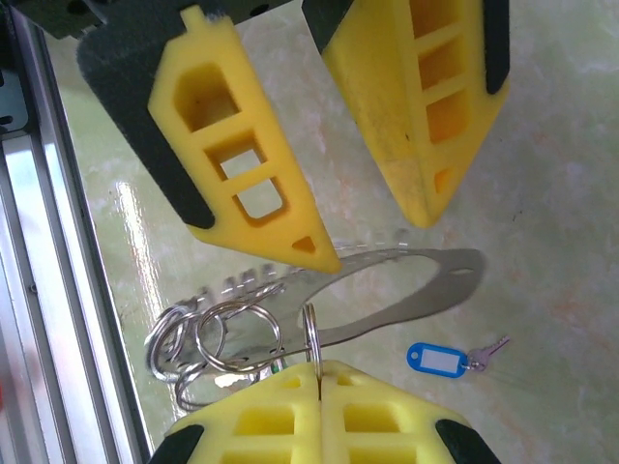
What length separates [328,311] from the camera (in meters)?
0.299

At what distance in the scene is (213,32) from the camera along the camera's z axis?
0.205 feet

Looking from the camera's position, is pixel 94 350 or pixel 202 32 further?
pixel 94 350

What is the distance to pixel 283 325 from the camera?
0.296 meters

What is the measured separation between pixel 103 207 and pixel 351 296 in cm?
20.8

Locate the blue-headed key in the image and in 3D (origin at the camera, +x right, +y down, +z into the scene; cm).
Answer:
(436, 359), at (9.9, 10.0, 29.8)

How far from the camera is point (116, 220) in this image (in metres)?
0.294

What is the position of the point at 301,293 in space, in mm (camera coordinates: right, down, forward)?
(-9, 48, 299)

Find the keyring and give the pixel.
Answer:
(214, 338)

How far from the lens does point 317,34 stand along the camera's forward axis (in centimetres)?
11.8

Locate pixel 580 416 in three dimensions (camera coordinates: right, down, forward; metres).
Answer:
(0.219, 0.150, 0.304)

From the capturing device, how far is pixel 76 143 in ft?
0.976

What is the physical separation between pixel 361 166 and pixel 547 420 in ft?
0.841

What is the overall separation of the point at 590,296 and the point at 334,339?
0.219 metres

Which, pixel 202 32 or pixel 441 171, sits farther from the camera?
pixel 441 171

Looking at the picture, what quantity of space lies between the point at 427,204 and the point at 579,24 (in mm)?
365

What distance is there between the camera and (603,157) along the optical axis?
32.5cm

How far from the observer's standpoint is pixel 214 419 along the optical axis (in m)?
0.065

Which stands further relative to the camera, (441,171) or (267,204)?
(267,204)
